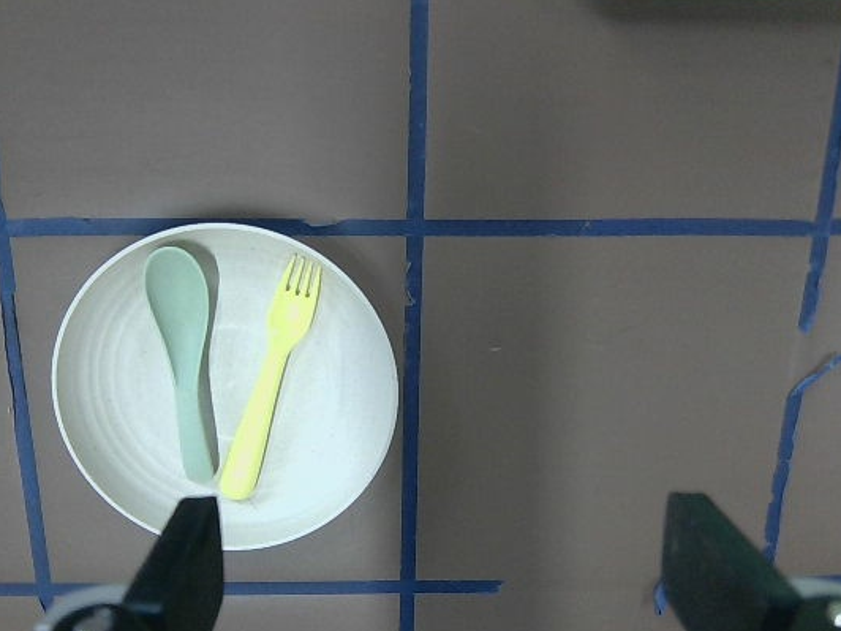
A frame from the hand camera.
1. If the end effector should aim straight at the spoon, what in-plane move is needed, in centimeters? A rough figure will do. Return JSON. Count right and up as positive.
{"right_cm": -14, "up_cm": 2}
2. Along the tool's pointing axis, how far past the tip is the spoon, in centimeters? A rough figure will do. Return JSON.
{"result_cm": 28}
3. Looking at the image, does the fork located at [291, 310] sit to the right of the end effector? Return JSON.
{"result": false}
4. how far left or right do the fingers have to go to be in line with the plate located at [113, 394]
I need it in centimeters. A rough figure will do. Return JSON. Positive means right.
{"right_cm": -19}
5. How far ahead along the tool axis is the plate located at [113, 394] from the TCP, in centimeters? A rough figure will do. Return JSON.
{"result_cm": 29}
6. Tool tip moves 40 cm along its heading. Still short of the fork afterwards? Return JSON.
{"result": false}
